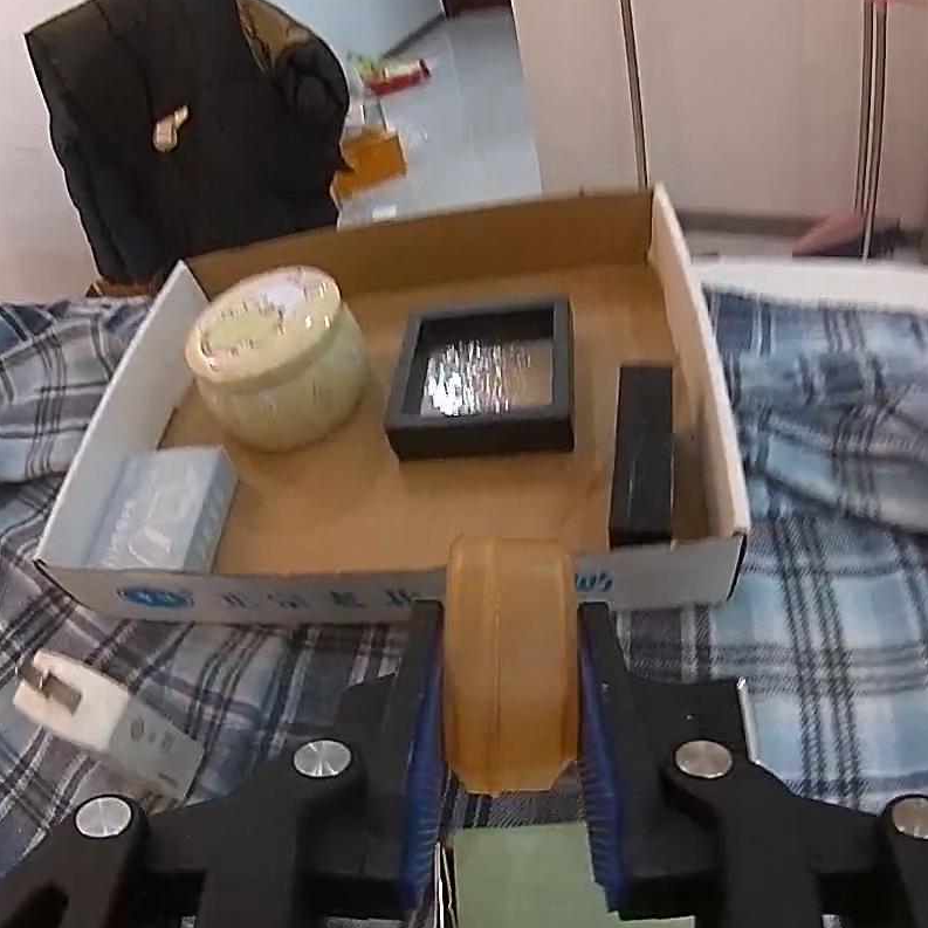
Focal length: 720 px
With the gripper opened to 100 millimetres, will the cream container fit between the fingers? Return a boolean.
true
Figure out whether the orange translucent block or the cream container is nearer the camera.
the orange translucent block
